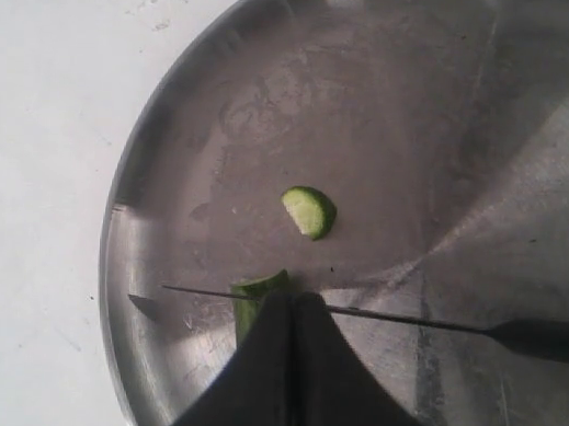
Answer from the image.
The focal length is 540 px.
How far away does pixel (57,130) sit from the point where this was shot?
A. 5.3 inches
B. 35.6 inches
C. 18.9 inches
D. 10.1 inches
D
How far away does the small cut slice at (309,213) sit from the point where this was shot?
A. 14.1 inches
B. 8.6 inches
B
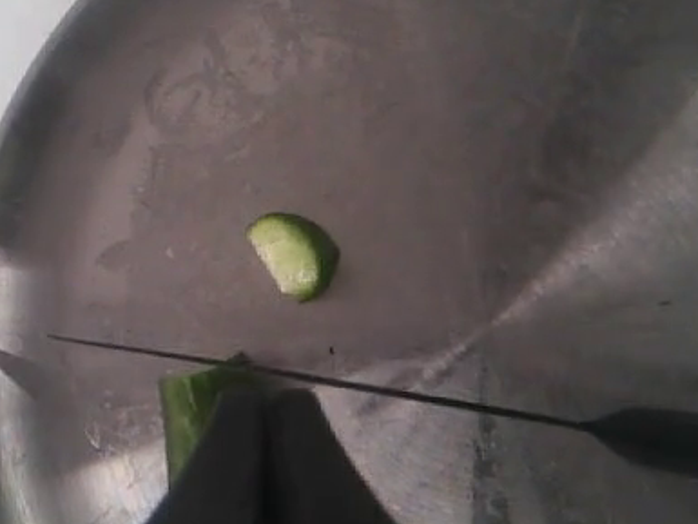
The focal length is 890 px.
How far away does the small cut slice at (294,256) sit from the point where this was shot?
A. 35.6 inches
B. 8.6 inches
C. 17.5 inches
B
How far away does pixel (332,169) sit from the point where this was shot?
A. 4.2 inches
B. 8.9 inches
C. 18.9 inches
B
